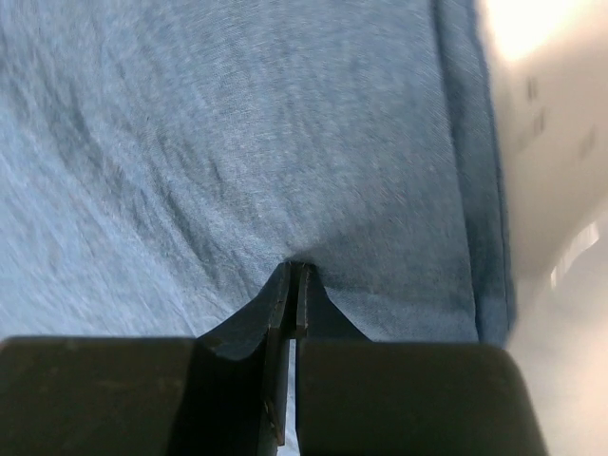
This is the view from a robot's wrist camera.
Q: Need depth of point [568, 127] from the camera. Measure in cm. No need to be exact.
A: About 10cm.
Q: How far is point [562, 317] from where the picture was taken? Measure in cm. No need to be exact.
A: About 12cm.
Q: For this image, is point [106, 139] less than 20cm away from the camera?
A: Yes.
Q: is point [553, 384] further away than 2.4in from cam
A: Yes.
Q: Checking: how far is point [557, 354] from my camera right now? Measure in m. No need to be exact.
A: About 0.13m.
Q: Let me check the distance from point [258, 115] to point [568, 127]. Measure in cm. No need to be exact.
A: About 9cm.
